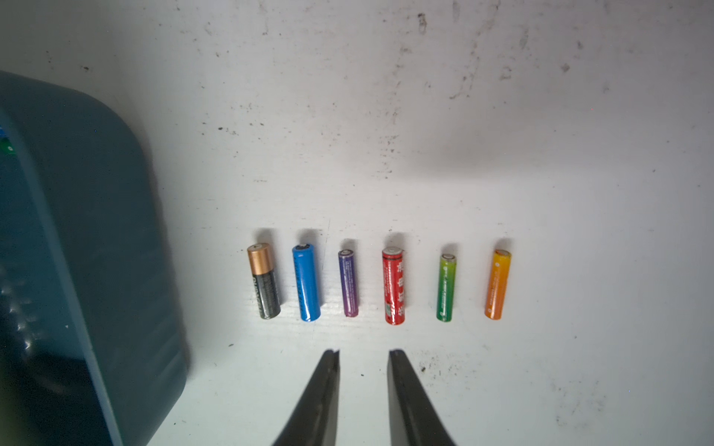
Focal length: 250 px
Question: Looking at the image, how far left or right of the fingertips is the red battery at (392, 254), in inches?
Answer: 0.8 inches to the right

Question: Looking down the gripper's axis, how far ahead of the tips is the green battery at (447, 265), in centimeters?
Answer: About 6.8 centimeters

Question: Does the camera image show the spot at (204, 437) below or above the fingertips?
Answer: Below

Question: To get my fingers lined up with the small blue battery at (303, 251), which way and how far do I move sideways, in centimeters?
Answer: 3.5 centimeters to the left

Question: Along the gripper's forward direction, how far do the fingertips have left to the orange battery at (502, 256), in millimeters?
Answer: About 68 millimeters

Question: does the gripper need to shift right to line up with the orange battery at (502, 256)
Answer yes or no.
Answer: Yes

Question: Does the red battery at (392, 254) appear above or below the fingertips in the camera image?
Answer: Above

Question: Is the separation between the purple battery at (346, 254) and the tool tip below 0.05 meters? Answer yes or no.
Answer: No

